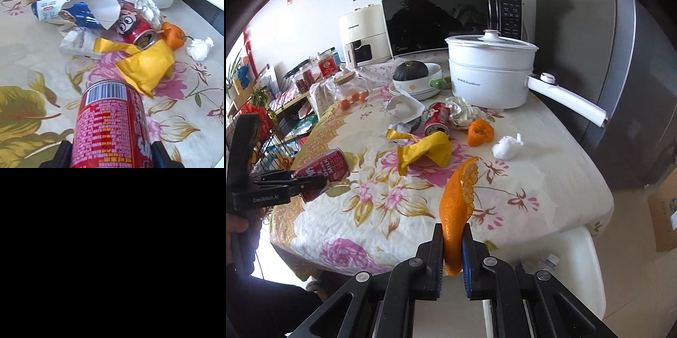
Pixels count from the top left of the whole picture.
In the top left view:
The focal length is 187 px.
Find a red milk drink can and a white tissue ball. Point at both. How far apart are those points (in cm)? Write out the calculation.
Red milk drink can: pixel (111, 147), depth ~ 9.4 cm
White tissue ball: pixel (199, 47), depth ~ 31.6 cm
Offset across the image ~ 20.7 cm
Depth offset = 31.6 - 9.4 = 22.2 cm
Straight-line distance = sqrt(offset across the image**2 + depth offset**2) = sqrt(20.7**2 + 22.2**2) = 30.4 cm
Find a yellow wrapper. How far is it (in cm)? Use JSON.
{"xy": [148, 65], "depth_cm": 25.0}
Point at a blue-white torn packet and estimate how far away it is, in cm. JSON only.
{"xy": [70, 11], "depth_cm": 23.3}
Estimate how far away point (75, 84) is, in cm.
24.3
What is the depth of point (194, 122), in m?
0.250
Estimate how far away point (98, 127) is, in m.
0.105
